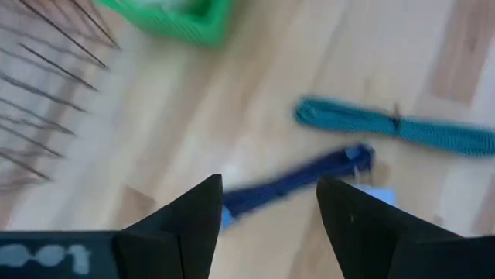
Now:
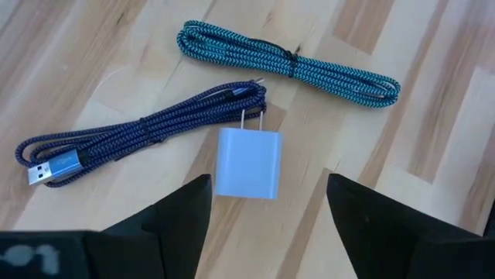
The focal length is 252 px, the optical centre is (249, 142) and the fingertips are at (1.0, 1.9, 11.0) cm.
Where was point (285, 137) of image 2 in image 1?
[394, 189]
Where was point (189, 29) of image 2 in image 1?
[305, 105]
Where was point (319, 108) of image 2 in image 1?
[423, 161]
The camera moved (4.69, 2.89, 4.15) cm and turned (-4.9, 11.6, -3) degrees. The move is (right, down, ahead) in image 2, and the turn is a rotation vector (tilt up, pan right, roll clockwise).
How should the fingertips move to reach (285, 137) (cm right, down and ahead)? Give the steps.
Same point in image 1: (394, 189)
Lens distortion: small
With the camera's turn undone = (394, 189) rotated by (4.9, -11.6, 3) degrees = (329, 169)
Shift in x = 329 - 285 = 44 px
Pixels from centre = 329 - 249 = 80 px
Depth = (focal length · move right - pixels from centre · move ahead) / shift = (252 · 4.69 - 80 · 4.15) / 44 = (1181.88 - 332) / 44 = 849.88 / 44 = 19.3 cm
Right of the camera = (x - centre x) · depth / focal length = (285 - 249) · 19.3 / 252 = 2.8 cm
Down from the camera = (y - centre y) · depth / focal length = (137 - 142) · 19.3 / 252 = -0.4 cm
Offset = (right, down, depth) - fingertips = (2.8, -0.4, 19.3) - (1.0, 1.9, 11.0) = (1.8, -2.3, 8.3) cm
If I closed now, would that point be between the fingertips? no
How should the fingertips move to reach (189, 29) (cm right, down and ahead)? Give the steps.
Same point in image 1: (305, 105)
Lens distortion: small
With the camera's turn undone = (305, 105) rotated by (4.9, -11.6, 3) degrees = (256, 85)
Shift in x = 256 - 189 = 67 px
Pixels from centre = 256 - 249 = 7 px
Depth = (focal length · move right - pixels from centre · move ahead) / shift = (252 · 4.69 - 7 · 4.15) / 67 = (1181.88 - 29.05) / 67 = 1152.83 / 67 = 17.2 cm
Right of the camera = (x - centre x) · depth / focal length = (189 - 249) · 17.2 / 252 = -4.1 cm
Down from the camera = (y - centre y) · depth / focal length = (29 - 142) · 17.2 / 252 = -7.7 cm
Offset = (right, down, depth) - fingertips = (-4.1, -7.7, 17.2) - (1.0, 1.9, 11.0) = (-5.1, -9.6, 6.2) cm
If I closed now, would that point be between the fingertips? no
